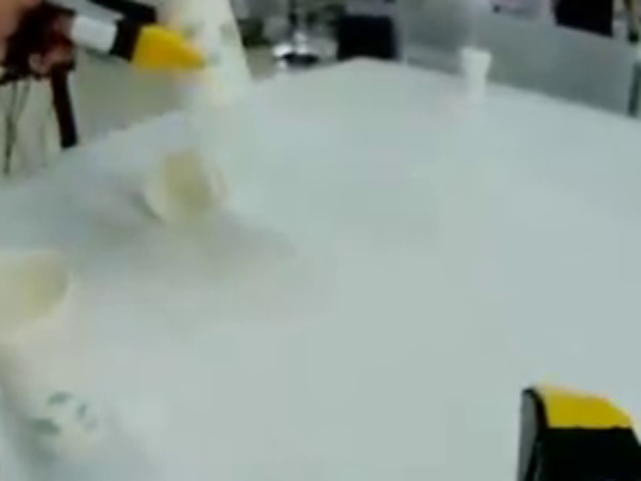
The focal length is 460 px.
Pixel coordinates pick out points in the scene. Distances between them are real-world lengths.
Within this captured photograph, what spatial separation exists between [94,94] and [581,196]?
14.228 feet

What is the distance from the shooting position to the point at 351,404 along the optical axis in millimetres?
271

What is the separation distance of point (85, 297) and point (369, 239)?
0.260m

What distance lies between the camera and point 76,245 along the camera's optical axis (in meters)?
0.406

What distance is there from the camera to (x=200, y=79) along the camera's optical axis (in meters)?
0.307

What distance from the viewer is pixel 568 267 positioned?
0.393m

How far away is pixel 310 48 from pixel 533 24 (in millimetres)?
4708

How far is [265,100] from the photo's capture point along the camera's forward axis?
85.1 centimetres

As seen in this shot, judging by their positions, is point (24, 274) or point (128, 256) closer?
point (24, 274)

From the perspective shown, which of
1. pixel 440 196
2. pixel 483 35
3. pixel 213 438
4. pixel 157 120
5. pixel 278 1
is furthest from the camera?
pixel 278 1

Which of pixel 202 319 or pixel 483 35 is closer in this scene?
pixel 202 319

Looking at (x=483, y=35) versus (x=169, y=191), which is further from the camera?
(x=483, y=35)

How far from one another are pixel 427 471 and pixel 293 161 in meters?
0.441

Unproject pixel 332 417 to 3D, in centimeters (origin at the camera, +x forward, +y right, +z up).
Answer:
(26.2, 1.0, -10.7)

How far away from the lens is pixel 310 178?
0.546 m

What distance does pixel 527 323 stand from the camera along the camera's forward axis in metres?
0.330

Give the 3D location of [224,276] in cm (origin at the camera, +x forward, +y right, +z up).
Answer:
(37.7, -8.0, -3.1)

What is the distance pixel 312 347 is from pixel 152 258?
177 millimetres

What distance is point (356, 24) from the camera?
460.2 centimetres

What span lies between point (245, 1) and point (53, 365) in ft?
20.687

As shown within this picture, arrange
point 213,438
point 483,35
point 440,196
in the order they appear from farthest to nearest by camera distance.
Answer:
point 483,35, point 440,196, point 213,438

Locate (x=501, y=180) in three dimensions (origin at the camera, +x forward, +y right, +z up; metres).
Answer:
(0.549, 0.232, 0.070)

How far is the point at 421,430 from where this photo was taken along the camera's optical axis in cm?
25.4
